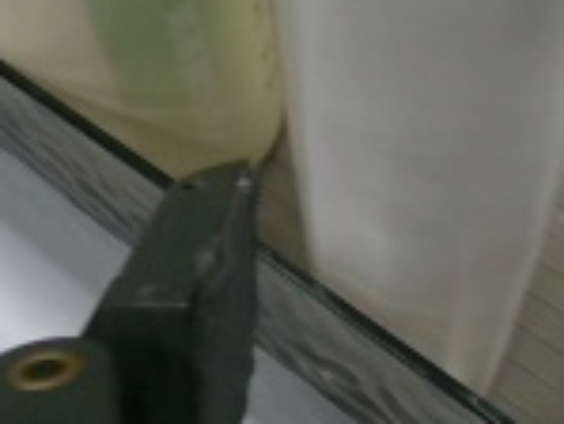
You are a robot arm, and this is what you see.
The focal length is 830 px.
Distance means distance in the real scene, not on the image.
distance from the spot at pixel (92, 35) to the spot at pixel (266, 107):
7.4 cm
camera range to the spot at pixel (353, 418):
22.1 cm
d(the spot at pixel (319, 406), the spot at pixel (244, 100)):
8.7 cm
measured depth of the spot at pixel (266, 107):
24.9 cm
